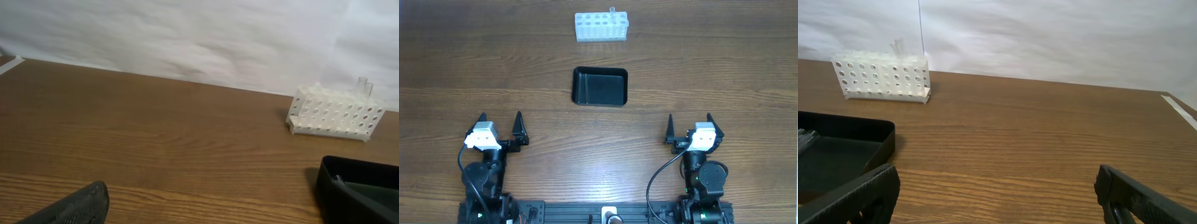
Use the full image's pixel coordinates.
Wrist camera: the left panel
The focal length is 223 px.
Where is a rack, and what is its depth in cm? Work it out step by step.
Location: (334, 112)
Edge pixels: (292, 101), (384, 111)
Apparent size = √((384 − 292)² + (111 − 101)²) = 93 px
Physical size ≈ 18.9 cm
Depth = focal length × physical size ÷ apparent size = 223 × 18.9 ÷ 93 = 45.3 cm
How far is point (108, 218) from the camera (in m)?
0.260
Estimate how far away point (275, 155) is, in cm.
40.7
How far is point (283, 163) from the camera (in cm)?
39.3
